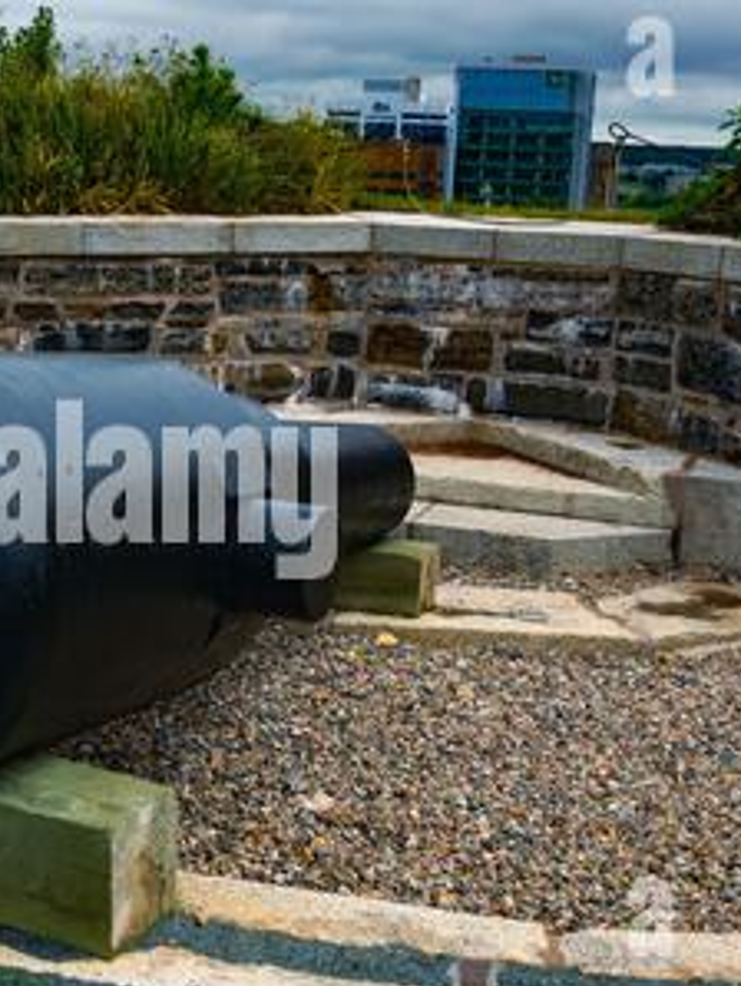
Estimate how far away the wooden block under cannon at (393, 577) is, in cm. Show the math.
Endpoints: (338, 578), (439, 577)
Real span ≈ 34.3 cm
Span in the image = √((439 - 338)² + (578 - 577)²) = 101 px
Focal length ≈ 1620 px
Depth = focal length × real span / span in the image = 1620 × 34.3 / 101 = 550.2 cm
